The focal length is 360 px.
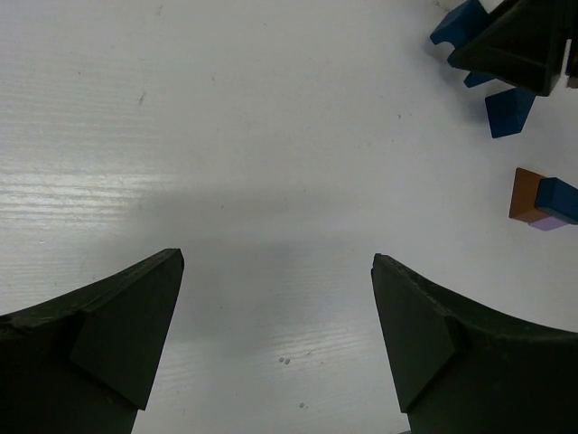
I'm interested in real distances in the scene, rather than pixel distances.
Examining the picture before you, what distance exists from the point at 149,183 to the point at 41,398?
0.180 m

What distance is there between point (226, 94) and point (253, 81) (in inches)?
0.90

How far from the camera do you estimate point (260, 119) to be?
10.20 inches

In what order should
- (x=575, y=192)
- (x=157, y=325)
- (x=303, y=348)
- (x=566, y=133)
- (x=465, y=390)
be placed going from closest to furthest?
(x=465, y=390)
(x=157, y=325)
(x=303, y=348)
(x=575, y=192)
(x=566, y=133)

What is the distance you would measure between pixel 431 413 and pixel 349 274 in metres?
0.202

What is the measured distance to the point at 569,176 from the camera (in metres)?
0.393

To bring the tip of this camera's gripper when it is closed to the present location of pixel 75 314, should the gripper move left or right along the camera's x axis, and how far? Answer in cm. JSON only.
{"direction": "left", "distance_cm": 4.2}

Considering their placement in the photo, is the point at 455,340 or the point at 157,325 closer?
the point at 455,340

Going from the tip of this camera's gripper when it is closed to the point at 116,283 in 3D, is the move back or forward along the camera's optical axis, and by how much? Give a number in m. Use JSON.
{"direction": "back", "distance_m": 0.047}

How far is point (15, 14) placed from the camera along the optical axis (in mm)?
203

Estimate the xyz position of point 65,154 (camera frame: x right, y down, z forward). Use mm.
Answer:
(-136, -40, 214)

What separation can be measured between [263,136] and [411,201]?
0.470ft

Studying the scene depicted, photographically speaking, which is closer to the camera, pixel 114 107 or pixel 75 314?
pixel 75 314

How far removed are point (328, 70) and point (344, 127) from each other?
0.148ft

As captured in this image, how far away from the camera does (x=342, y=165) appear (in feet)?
0.935

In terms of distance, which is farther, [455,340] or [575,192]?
[575,192]

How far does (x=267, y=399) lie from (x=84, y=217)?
0.599 feet

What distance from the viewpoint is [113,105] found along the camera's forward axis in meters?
0.223

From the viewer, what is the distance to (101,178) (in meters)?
0.222

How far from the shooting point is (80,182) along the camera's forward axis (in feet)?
0.713

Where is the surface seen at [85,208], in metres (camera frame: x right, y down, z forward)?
(-0.127, -0.007, 0.219)

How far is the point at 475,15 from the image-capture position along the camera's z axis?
27.3cm

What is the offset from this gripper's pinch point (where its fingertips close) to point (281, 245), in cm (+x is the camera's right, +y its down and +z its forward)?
(0.0, 0.2, 11.8)

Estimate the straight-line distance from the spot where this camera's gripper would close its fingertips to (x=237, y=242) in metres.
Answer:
0.110

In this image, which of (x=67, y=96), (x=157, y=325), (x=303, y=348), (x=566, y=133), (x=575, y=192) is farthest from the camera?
(x=566, y=133)

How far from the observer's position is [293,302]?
0.272 m

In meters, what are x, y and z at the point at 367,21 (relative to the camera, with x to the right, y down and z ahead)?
(0.065, -0.164, 0.291)
